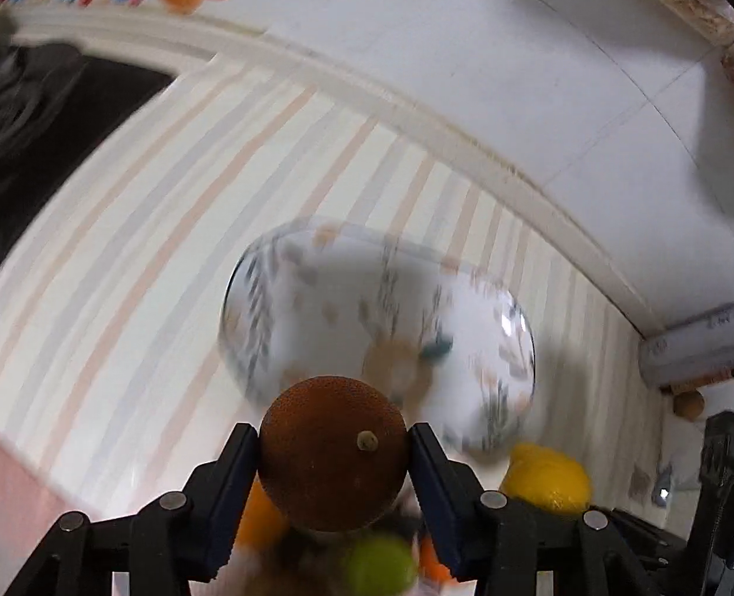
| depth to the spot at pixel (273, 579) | 201mm |
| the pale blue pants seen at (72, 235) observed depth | Not in this picture |
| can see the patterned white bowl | True |
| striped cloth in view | True |
